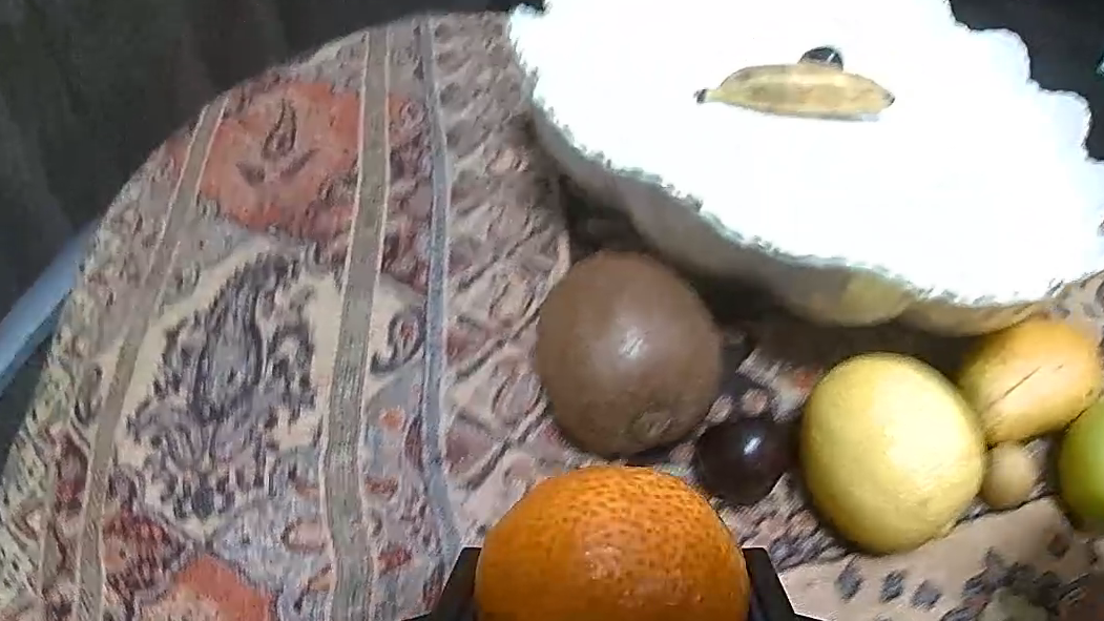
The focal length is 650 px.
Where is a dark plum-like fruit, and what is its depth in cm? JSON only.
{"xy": [745, 451], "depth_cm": 19.0}
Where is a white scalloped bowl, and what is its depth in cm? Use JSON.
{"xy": [955, 209], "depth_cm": 28.0}
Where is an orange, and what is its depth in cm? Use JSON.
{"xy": [610, 584], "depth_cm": 9.0}
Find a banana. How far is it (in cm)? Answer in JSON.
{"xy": [809, 86], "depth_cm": 28.7}
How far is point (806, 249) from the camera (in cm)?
17.5
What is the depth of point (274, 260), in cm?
24.5
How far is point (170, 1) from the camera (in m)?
0.294
